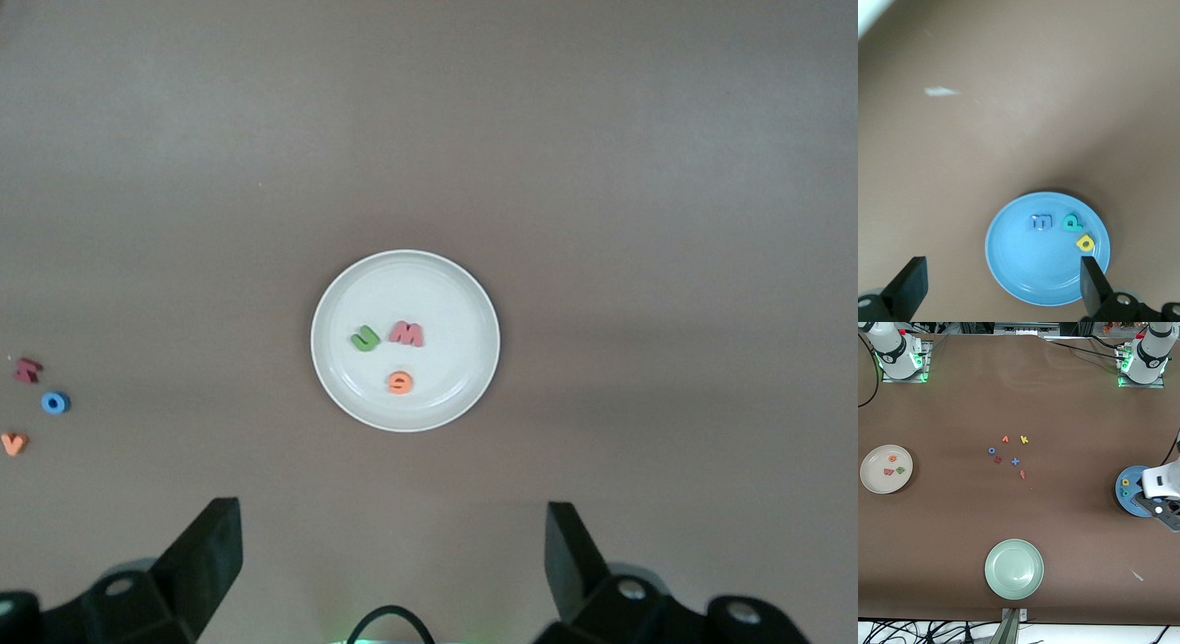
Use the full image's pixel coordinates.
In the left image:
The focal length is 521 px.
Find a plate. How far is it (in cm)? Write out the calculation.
Position in the image: (442, 295)
Opposite edges: (310, 342), (500, 342)
Apparent span = 500 − 310 = 190 px
Physical span ≈ 20.1 cm
Depth = focal length × physical span ÷ apparent span = 521 × 20.1 ÷ 190 = 55.1 cm
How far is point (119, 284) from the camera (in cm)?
55.2
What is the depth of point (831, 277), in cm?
56.5
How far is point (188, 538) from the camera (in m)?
0.12
